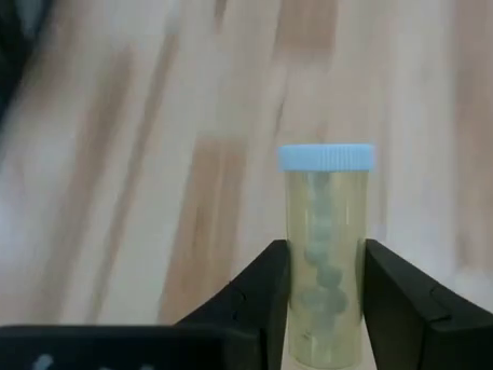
What size is the white cap @ column 300, row 156 along its longest edge? Tell me briefly.
around 0.027 m
Estimate depth: the white cap @ column 300, row 156. Tell me briefly.
I'd say 0.096 m.
So how far away from us is the small yellow bottle @ column 327, row 168 in this picture? Tell me briefly.
Looks like 0.094 m.
